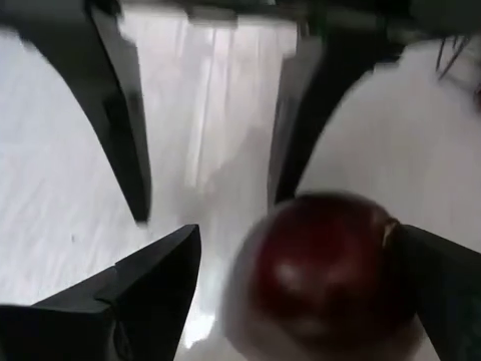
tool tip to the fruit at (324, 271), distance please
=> 1.9 cm.
